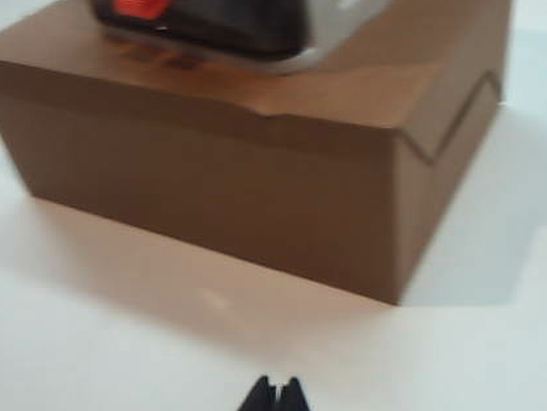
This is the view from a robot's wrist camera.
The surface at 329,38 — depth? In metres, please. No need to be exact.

0.25 metres or so.

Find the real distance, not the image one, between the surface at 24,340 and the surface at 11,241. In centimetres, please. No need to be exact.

approx 8 centimetres

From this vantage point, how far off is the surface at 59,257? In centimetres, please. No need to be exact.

That's 32 centimetres.

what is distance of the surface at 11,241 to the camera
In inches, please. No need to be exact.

Somewhere near 13 inches.

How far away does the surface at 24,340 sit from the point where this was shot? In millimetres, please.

Around 283 millimetres.

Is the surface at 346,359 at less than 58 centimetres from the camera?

yes

